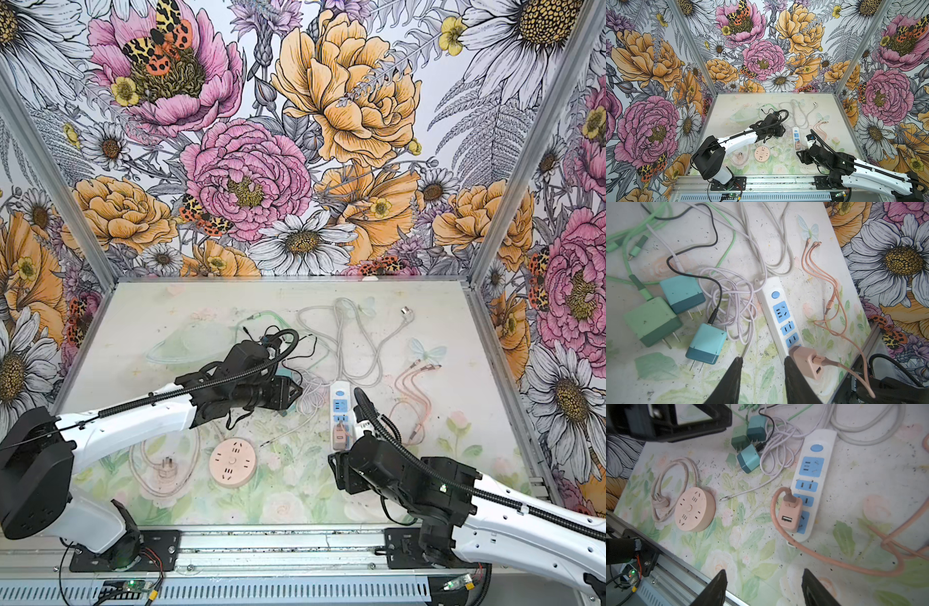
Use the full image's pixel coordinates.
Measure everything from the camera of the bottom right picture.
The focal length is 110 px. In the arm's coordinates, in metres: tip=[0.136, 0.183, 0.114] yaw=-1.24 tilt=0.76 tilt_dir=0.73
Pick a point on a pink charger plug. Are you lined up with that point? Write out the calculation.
Pink charger plug: at (789, 516)
Where the gripper would land if lowered vertically: (785, 555)
Gap right in the image ≈ 0.019 m
Gap up in the image ≈ 0.053 m
Image right, in the arm's axes = (cos(yaw), sin(yaw)) = (cos(-1.24), sin(-1.24)) = (0.325, -0.946)
Image up, in the arm's axes = (-sin(yaw), cos(yaw)) = (0.946, 0.325)
Move = gap right · image right + gap up · image up = 0.019 · (0.325, -0.946) + 0.053 · (0.946, 0.325) = (0.056, -0.001) m
Target = tip + move = (0.136, 0.183) + (0.056, -0.001) = (0.192, 0.182) m
Distance to move = √(0.056² + (-0.001)²) = 0.056 m
Lined up (within 0.02 m)? 0.056 ≥ 0.02, so no
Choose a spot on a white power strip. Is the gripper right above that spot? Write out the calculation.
White power strip: at (813, 473)
Where the gripper would land if lowered vertically: (785, 555)
Gap right in the image ≈ 0.057 m
Gap up in the image ≈ 0.125 m
Image right, in the arm's axes = (cos(yaw), sin(yaw)) = (cos(-1.24), sin(-1.24)) = (0.325, -0.946)
Image up, in the arm's axes = (-sin(yaw), cos(yaw)) = (0.946, 0.325)
Move = gap right · image right + gap up · image up = 0.057 · (0.325, -0.946) + 0.125 · (0.946, 0.325) = (0.137, -0.013) m
Target = tip + move = (0.136, 0.183) + (0.137, -0.013) = (0.273, 0.170) m
Distance to move = √(0.137² + (-0.013)²) = 0.138 m
Lined up (within 0.02 m)? 0.138 ≥ 0.02, so no
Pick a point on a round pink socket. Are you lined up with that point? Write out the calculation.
Round pink socket: at (693, 508)
Where the gripper would land if lowered vertically: (785, 555)
Gap right in the image ≈ -0.206 m
Gap up in the image ≈ 0.091 m
Image right, in the arm's axes = (cos(yaw), sin(yaw)) = (cos(-1.24), sin(-1.24)) = (0.325, -0.946)
Image up, in the arm's axes = (-sin(yaw), cos(yaw)) = (0.946, 0.325)
Move = gap right · image right + gap up · image up = -0.206 · (0.325, -0.946) + 0.091 · (0.946, 0.325) = (0.019, 0.224) m
Target = tip + move = (0.136, 0.183) + (0.019, 0.224) = (0.155, 0.407) m
Distance to move = √(0.019² + 0.224²) = 0.225 m
Lined up (within 0.02 m)? 0.225 ≥ 0.02, so no
